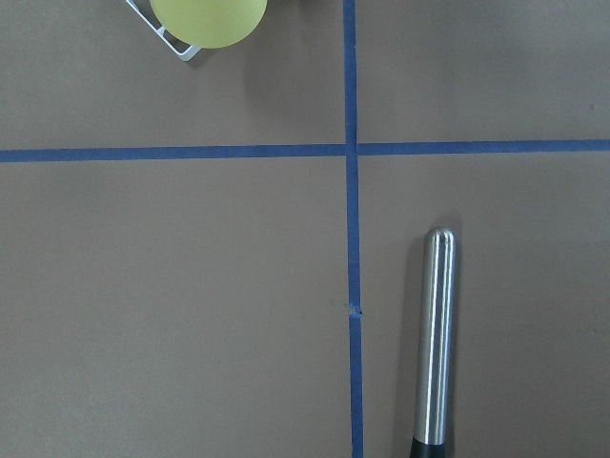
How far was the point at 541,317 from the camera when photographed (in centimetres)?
37.7

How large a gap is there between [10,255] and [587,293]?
19.04 inches

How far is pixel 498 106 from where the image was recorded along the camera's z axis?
0.369 metres

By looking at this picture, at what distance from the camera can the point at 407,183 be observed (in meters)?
0.369

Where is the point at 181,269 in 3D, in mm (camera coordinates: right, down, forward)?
(-102, 31, 367)

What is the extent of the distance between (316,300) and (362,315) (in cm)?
4.1

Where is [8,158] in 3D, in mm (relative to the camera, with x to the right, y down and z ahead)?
(-242, -59, 360)

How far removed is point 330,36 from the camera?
1.190ft

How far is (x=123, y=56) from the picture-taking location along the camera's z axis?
1.176 ft

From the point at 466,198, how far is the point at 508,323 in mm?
112

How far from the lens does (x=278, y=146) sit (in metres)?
0.365

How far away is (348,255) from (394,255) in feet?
0.126

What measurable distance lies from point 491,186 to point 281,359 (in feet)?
0.747

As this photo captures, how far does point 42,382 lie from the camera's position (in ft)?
1.204

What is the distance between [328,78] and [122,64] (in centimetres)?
16.7

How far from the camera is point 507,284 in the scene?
37.5 cm

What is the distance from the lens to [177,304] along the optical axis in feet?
1.206

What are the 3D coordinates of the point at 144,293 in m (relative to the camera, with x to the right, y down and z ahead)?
(-0.133, 0.051, 0.366)
